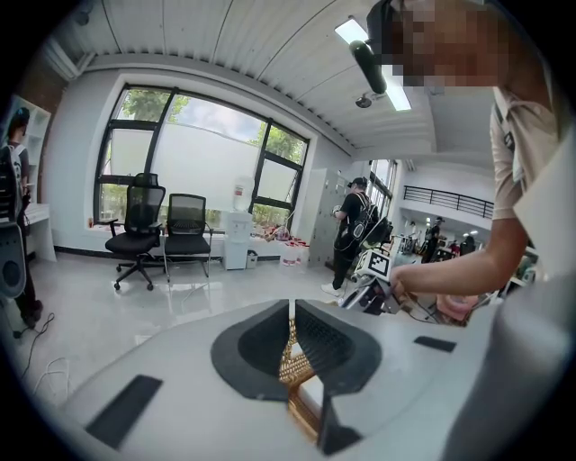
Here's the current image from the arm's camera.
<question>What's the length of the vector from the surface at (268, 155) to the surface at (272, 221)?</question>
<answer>Straight line: 1.27 m.</answer>
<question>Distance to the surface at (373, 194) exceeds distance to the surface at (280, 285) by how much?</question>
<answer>2.70 m behind.</answer>
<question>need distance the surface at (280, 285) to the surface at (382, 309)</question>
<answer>Approximately 1.67 m.</answer>
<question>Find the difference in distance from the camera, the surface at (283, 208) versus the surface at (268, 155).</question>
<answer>By about 0.52 m.</answer>
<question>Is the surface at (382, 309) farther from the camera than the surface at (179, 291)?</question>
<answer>No</answer>
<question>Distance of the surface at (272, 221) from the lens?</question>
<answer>2.74 m from the camera.</answer>
